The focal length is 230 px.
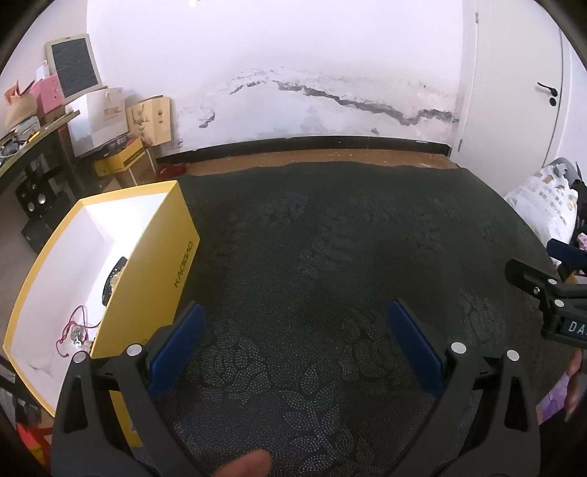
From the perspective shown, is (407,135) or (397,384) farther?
(407,135)

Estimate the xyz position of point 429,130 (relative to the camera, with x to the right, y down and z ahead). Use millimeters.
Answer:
(1117, -887, 1467)

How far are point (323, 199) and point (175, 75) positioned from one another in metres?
1.500

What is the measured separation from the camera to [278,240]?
0.325 meters

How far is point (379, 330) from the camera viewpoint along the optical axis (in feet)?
0.730

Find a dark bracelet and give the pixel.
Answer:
(112, 279)

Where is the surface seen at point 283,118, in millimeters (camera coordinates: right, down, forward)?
(-77, -832, 1416)

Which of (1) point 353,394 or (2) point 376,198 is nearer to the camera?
(1) point 353,394

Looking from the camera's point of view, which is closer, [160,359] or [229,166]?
[160,359]

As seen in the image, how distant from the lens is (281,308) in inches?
9.83

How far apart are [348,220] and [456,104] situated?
191.3cm

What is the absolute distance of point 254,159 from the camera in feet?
5.023

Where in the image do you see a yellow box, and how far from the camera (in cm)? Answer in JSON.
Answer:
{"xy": [154, 264], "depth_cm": 20.5}

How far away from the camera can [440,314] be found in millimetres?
226

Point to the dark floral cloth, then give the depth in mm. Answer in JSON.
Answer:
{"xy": [312, 257], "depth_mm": 302}

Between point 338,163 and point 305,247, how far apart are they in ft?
0.875

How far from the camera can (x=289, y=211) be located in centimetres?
36.9

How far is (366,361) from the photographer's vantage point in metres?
0.199

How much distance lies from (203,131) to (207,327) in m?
1.573

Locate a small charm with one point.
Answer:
[75,334]

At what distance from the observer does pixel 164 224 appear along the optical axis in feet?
0.749
